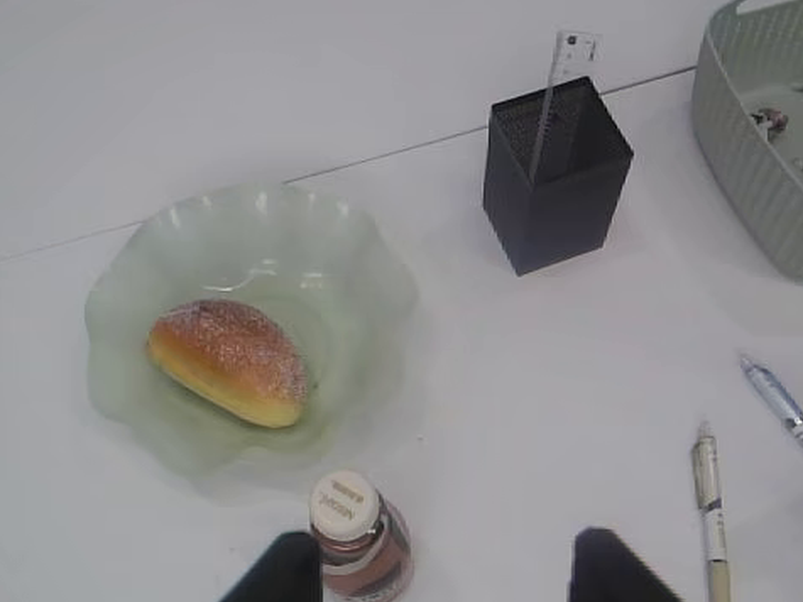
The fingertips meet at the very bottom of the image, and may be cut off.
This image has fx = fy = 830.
How much space is there between your fingertips and the coffee at 357,538?
Answer:
27.7 cm.
